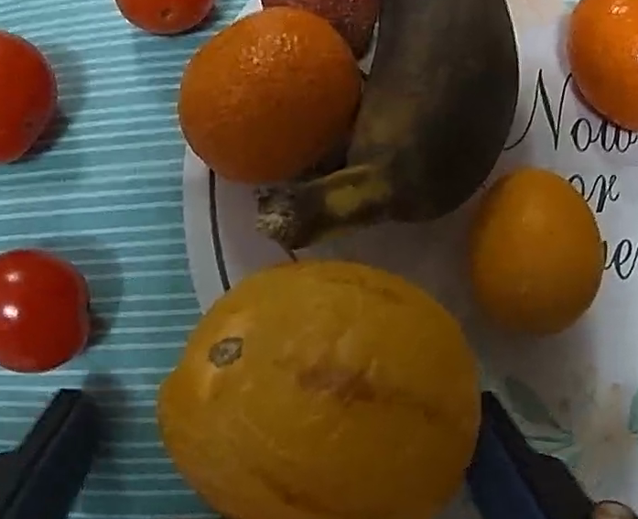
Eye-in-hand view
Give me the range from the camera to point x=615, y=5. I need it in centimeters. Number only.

12.4

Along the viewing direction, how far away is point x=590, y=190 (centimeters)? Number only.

14.2

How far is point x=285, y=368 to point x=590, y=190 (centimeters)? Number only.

11.0

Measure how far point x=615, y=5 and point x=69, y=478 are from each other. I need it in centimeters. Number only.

16.8

